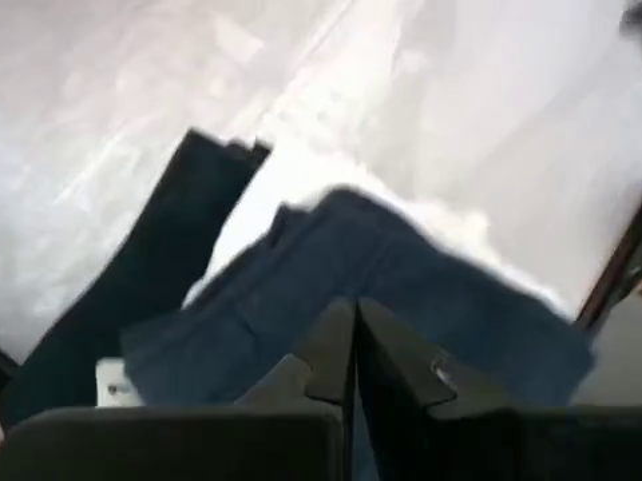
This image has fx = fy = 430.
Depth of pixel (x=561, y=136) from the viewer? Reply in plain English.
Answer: The camera is separated from pixel (x=561, y=136) by 408 millimetres.
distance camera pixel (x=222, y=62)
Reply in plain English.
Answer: From the lens, pixel (x=222, y=62) is about 363 millimetres away.
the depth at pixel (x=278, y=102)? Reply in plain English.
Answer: The distance from the camera to pixel (x=278, y=102) is 365 millimetres.
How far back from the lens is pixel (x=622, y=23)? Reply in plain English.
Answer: Pixel (x=622, y=23) is at a depth of 438 millimetres.
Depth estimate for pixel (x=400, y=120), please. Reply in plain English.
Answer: Seen from the camera, pixel (x=400, y=120) lies at a depth of 381 millimetres.
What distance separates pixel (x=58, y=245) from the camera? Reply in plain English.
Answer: Pixel (x=58, y=245) is at a depth of 313 millimetres.
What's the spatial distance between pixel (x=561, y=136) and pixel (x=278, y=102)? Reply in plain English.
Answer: The direct distance between pixel (x=561, y=136) and pixel (x=278, y=102) works out to 265 millimetres.
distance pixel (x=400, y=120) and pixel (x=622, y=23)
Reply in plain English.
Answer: A string stretched from pixel (x=400, y=120) to pixel (x=622, y=23) would measure 265 millimetres.
